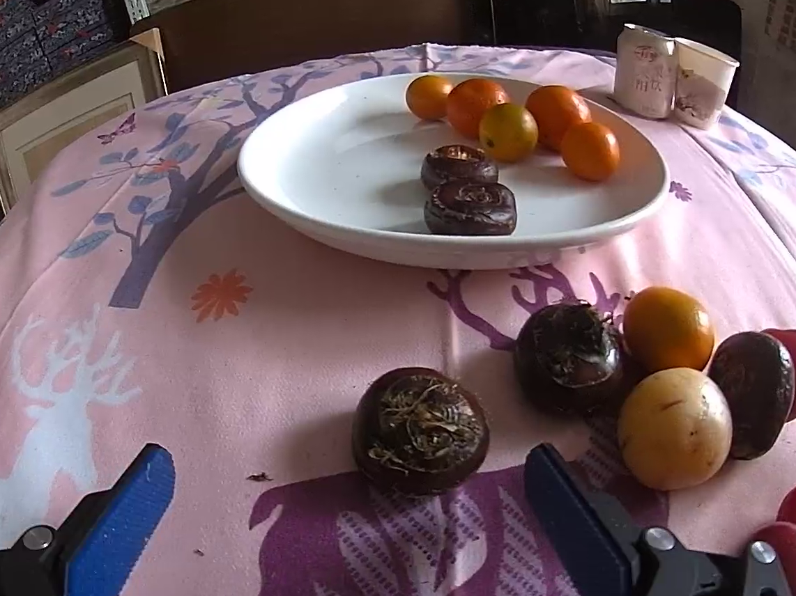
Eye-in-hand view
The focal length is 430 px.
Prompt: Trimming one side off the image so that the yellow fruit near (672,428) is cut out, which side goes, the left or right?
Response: right

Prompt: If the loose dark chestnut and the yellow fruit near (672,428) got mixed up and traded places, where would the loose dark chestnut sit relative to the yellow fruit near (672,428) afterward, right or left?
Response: right

